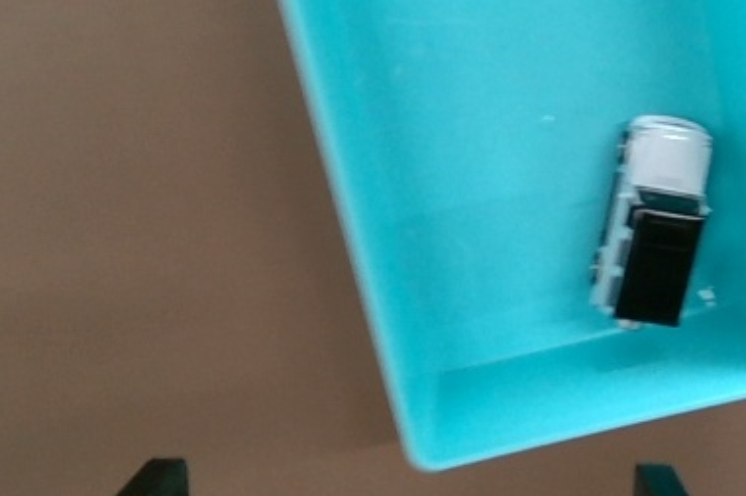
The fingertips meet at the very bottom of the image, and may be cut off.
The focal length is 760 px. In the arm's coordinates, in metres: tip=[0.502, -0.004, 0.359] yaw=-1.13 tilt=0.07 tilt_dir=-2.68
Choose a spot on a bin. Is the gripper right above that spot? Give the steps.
Bin: at (483, 106)
Spot straight below the gripper: (445, 202)
Gap right in the image ≈ 0.025 m
Gap up in the image ≈ 0.062 m
Image right, in the arm's axes = (cos(yaw), sin(yaw)) = (cos(-1.13), sin(-1.13)) = (0.427, -0.904)
Image up, in the arm's axes = (-sin(yaw), cos(yaw)) = (0.904, 0.427)
Move = gap right × image right + gap up × image up = 0.025 × (0.427, -0.904) + 0.062 × (0.904, 0.427) = (0.067, 0.004) m
New position = tip + move = (0.502, -0.004) + (0.067, 0.004) = (0.569, 0.000) m
Distance to move = √(0.067² + 0.004²) = 0.067 m
Lined up (within 0.02 m)? 0.067 ≥ 0.02, so no
